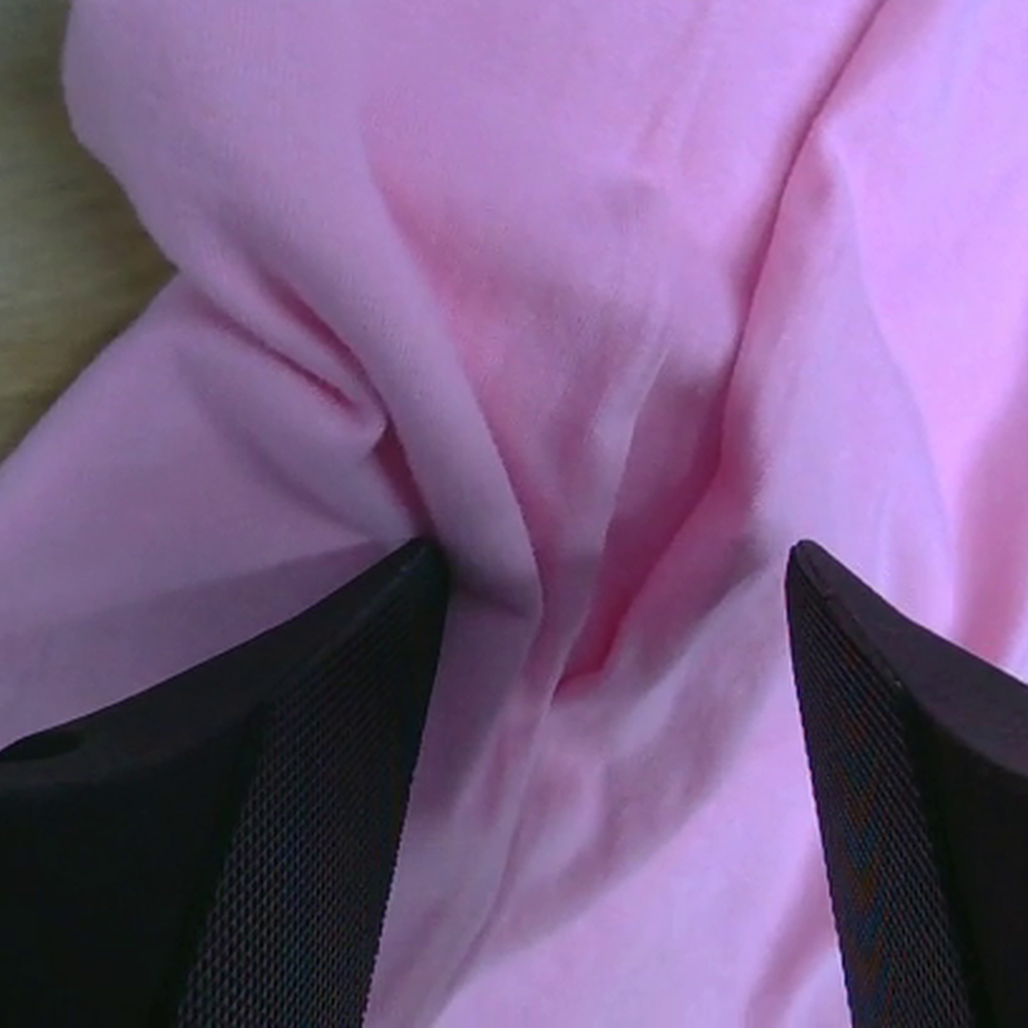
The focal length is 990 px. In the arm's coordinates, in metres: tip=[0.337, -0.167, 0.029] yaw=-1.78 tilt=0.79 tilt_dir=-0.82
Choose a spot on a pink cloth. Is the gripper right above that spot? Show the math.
Pink cloth: pixel (654, 204)
Where the gripper would land: (567, 533)
Gap right in the picture ≈ 0.017 m
Gap up in the picture ≈ 0.052 m
Picture right, in the arm's axes = (cos(yaw), sin(yaw)) = (cos(-1.78), sin(-1.78)) = (-0.208, -0.978)
Picture up, in the arm's axes = (-sin(yaw), cos(yaw)) = (0.978, -0.208)
Move = gap right × picture right + gap up × picture up = 0.017 × (-0.208, -0.978) + 0.052 × (0.978, -0.208) = (0.047, -0.027) m
Target = tip + move = (0.337, -0.167) + (0.047, -0.027) = (0.384, -0.194) m
Length of the move = √(0.047² + (-0.027)²) = 0.054 m
Lined up (within 0.02 m)? 0.054 ≥ 0.02, so no
